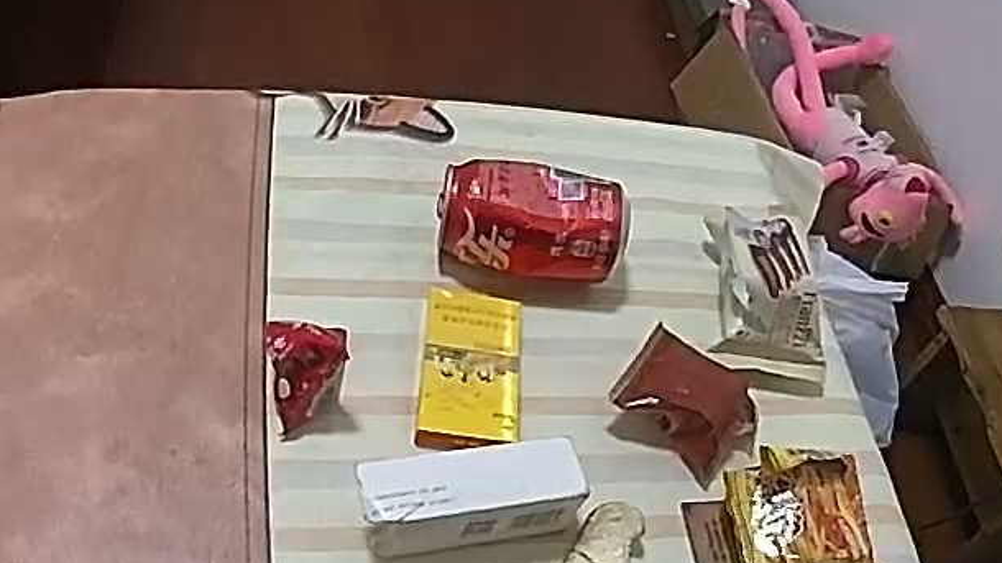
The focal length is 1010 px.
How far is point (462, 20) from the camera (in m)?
1.470
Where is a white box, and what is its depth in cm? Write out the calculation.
Position in the image: (470, 498)
Edge pixels: (362, 513), (586, 480)
Size in the image = sqrt((586 - 362)**2 + (513 - 480)**2) = 226 px
Actual size ~ 11.4 cm
Distance from the camera = focal length * actual size / size in the image = 1010 * 11.4 / 226 = 50.9 cm
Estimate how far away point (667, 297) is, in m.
0.661
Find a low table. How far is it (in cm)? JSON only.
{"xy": [89, 462], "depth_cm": 46.6}
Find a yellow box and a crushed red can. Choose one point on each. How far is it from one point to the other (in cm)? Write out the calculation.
Yellow box: pixel (470, 366), depth ~ 56.4 cm
Crushed red can: pixel (533, 219), depth ~ 58.3 cm
Gap in the image plane ~ 9.4 cm
Depth gap = 58.3 - 56.4 = 1.9 cm
Distance = sqrt(gap in the image plane**2 + depth gap**2) = sqrt(9.4**2 + 1.9**2) = 9.6 cm
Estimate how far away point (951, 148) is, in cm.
132.8
